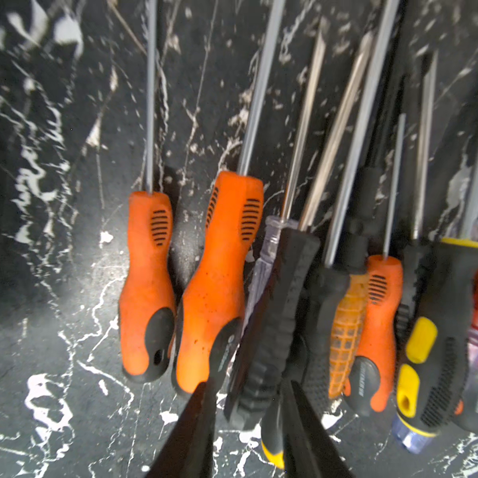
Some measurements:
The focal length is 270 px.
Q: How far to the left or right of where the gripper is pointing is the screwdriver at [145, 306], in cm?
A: left by 4.5 cm
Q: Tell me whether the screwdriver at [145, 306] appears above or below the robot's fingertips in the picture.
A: above
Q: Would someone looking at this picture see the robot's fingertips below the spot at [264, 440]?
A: no
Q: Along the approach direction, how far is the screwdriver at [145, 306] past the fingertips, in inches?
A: 1.1 in
